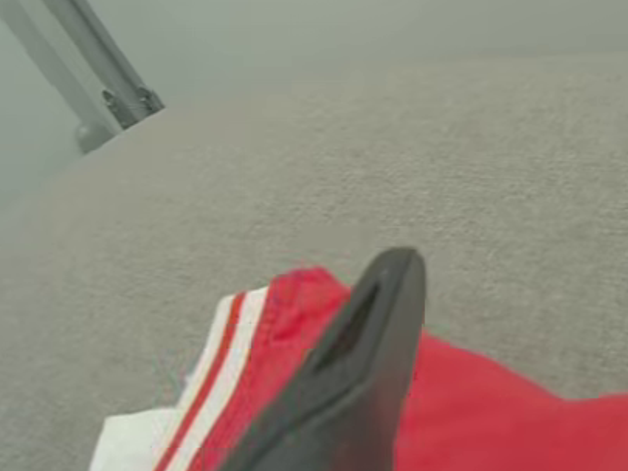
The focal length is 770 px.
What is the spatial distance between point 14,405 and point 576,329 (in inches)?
9.64

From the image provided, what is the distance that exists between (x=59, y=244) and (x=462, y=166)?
25.8cm

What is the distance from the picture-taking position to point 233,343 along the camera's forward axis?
11.49 inches

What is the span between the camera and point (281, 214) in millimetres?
388

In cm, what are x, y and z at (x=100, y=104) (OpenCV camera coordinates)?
(-27.6, -17.9, 114.8)

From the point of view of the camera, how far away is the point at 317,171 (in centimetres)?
40.9

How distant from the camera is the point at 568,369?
8.48 inches

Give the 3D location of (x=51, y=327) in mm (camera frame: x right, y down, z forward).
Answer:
(-118, 42, 410)

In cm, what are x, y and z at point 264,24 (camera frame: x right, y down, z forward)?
(-5.6, -25.5, 96.4)

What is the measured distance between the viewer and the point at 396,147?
1.274 feet

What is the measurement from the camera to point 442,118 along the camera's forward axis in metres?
0.40

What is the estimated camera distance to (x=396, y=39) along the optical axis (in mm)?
843

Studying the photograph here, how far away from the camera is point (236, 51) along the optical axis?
1.04 metres

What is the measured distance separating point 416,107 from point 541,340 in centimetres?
22.0

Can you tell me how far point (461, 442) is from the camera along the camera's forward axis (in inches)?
7.85

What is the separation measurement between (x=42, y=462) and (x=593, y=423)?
215 millimetres

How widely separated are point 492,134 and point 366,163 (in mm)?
68
